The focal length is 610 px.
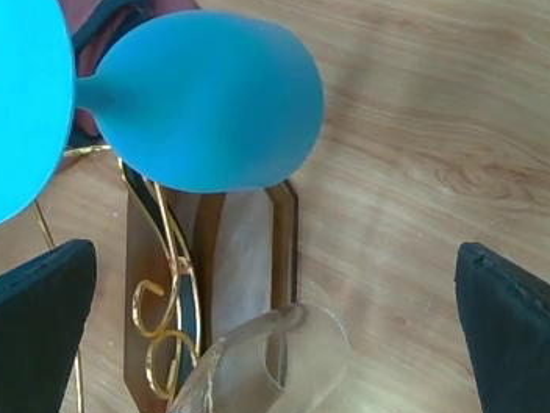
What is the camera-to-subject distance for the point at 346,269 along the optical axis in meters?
0.413

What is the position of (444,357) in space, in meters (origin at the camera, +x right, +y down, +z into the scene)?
(0.108, 0.096, 0.387)

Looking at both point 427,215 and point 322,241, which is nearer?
point 427,215

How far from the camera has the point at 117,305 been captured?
1.616ft

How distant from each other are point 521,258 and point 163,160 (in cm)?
24.0

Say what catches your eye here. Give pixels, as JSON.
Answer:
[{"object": "clear glass", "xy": [249, 384]}, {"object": "blue glass", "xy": [202, 102]}]

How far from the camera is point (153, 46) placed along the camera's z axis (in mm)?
225

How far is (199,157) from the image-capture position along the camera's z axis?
0.236 meters

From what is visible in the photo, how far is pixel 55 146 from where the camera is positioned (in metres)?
0.149

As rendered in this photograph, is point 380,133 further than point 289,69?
Yes

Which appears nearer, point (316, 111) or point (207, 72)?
point (207, 72)

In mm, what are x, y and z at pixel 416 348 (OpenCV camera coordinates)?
(92, 91, 395)

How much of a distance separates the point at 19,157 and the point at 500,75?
0.303 metres

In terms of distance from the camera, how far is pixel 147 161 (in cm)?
23.4

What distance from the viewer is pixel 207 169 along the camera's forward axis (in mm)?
242

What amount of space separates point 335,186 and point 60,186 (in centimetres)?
24.2

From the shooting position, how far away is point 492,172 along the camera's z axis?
1.220 ft

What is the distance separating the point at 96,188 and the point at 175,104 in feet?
0.981
